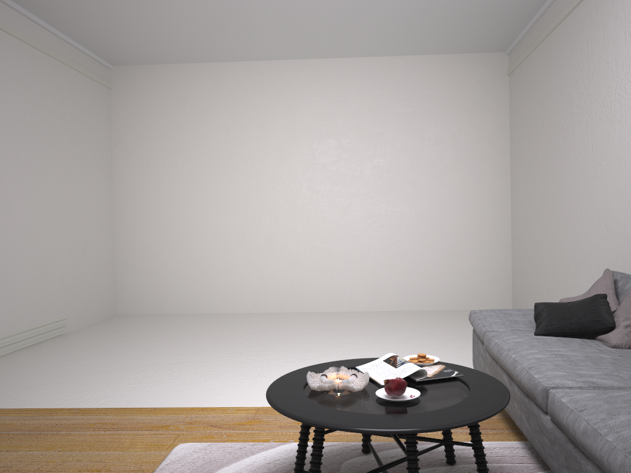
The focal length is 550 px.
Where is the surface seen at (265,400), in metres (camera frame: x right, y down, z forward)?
(-0.45, 1.03, 3.44)

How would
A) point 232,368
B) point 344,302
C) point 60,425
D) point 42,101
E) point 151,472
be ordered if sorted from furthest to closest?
1. point 344,302
2. point 42,101
3. point 232,368
4. point 60,425
5. point 151,472

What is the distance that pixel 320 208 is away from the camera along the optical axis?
694 cm

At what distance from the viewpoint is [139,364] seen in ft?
14.6

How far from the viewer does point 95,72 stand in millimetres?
6647

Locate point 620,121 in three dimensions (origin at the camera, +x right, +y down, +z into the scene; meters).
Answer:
(2.03, -0.83, 3.91)

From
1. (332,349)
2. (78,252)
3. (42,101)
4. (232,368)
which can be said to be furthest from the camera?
(78,252)

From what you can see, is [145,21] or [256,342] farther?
[145,21]

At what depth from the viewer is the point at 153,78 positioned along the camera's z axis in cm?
700

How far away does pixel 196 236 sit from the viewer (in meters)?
7.02

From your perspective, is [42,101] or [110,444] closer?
[110,444]

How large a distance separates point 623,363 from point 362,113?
5.05m

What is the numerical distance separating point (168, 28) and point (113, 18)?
0.54 m

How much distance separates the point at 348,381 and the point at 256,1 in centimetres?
415

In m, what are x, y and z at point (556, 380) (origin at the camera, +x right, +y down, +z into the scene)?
(0.89, 0.59, 2.22)

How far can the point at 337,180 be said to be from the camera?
692 centimetres

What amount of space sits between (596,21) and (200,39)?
4.03 meters

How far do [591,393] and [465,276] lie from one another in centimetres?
489

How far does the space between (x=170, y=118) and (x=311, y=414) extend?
234 inches

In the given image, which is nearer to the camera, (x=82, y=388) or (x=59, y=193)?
(x=82, y=388)

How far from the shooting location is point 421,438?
6.94 feet

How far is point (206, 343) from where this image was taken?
5203 mm

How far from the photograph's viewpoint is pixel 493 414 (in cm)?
183
